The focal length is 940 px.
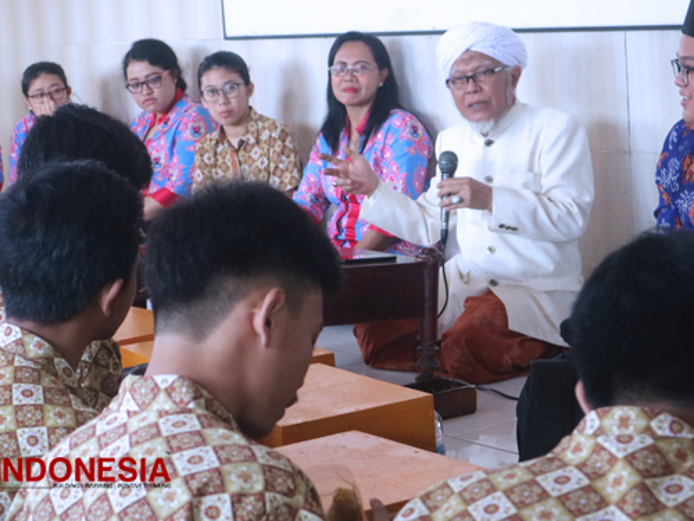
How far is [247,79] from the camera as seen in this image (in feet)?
15.5

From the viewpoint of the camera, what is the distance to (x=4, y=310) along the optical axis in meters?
1.52

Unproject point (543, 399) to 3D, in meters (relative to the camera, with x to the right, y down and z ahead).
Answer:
(0.39, 0.27, 1.87)

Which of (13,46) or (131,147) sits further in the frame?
(13,46)

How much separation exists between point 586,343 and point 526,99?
3.14m

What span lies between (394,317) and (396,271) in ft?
0.51

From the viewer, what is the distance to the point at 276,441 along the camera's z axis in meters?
1.86

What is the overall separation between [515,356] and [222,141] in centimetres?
211

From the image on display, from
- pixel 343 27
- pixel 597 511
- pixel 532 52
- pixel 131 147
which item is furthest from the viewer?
pixel 343 27

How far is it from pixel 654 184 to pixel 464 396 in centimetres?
111

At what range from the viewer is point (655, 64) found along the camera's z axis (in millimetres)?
3430

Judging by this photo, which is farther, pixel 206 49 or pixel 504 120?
pixel 206 49

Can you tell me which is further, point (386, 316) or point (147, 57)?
point (147, 57)

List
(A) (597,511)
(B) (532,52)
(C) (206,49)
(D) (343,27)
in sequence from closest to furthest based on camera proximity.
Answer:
(A) (597,511), (B) (532,52), (D) (343,27), (C) (206,49)

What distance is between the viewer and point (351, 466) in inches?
63.7

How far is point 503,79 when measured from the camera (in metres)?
3.49

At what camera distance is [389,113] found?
4.23 meters

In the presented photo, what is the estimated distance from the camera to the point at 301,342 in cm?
109

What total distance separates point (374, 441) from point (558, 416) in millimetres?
384

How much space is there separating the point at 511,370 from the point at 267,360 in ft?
8.42

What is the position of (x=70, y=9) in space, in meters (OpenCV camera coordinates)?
(-1.87, -1.70, 6.28)

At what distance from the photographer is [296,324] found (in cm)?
108

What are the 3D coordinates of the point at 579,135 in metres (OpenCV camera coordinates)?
(0.84, -0.45, 3.45)
